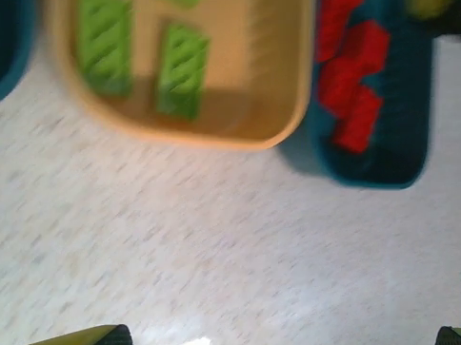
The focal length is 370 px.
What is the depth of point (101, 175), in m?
0.254
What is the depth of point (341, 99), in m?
0.354
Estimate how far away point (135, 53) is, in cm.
25.9
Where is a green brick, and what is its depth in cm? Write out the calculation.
Location: (105, 12)
Edges: (77, 42), (129, 41)
Span in the image = sqrt((129 - 77)**2 + (42 - 41)**2) = 52 px
True span ~ 3.2 cm
Distance from the camera = focal length * true span / span in the image = 370 * 3.2 / 52 = 22.8 cm
